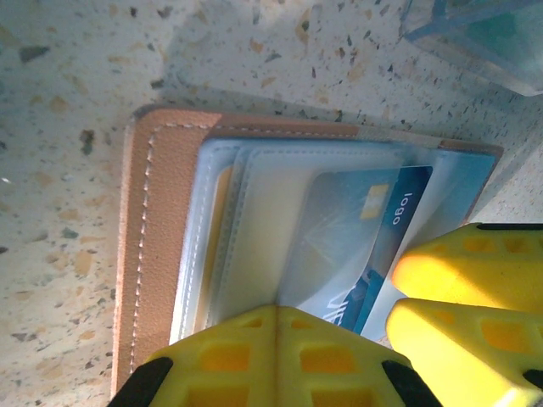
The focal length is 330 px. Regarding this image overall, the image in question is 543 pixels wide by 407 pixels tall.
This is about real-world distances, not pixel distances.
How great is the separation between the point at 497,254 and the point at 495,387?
53 mm

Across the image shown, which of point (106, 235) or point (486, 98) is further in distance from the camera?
point (486, 98)

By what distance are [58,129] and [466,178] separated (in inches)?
5.93

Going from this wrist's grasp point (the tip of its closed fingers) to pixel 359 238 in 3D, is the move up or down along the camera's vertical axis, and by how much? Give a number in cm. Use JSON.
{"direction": "up", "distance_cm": 2.2}

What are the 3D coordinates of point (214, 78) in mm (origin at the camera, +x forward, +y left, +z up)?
(62, 11, 24)

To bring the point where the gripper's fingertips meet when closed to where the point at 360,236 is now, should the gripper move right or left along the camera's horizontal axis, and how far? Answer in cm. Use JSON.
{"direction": "right", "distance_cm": 2.8}

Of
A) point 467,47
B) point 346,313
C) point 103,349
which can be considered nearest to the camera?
point 103,349

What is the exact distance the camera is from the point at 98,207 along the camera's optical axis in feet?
0.200

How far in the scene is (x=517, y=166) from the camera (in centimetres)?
18.9

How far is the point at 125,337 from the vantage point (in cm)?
7.6

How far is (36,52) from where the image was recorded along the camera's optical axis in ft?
0.150

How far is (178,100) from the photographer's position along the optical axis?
6.0 cm

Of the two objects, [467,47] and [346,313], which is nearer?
[467,47]

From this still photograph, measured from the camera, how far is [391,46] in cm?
8.5

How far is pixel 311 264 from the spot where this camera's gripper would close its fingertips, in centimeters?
2.0

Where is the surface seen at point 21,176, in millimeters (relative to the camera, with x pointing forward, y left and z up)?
(52, 40, 4)

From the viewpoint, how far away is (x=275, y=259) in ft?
0.285

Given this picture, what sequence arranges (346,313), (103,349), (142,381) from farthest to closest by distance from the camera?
(346,313)
(103,349)
(142,381)

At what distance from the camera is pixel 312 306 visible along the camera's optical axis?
0.109 meters

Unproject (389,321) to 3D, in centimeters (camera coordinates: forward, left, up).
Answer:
(10.7, -3.8, -3.9)

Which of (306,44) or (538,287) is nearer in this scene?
(306,44)

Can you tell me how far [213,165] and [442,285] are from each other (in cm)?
9.9

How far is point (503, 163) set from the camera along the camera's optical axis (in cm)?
17.3

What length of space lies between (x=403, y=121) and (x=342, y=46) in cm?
3.9

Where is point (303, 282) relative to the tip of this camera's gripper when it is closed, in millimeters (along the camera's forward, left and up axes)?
(7, -8, 10)
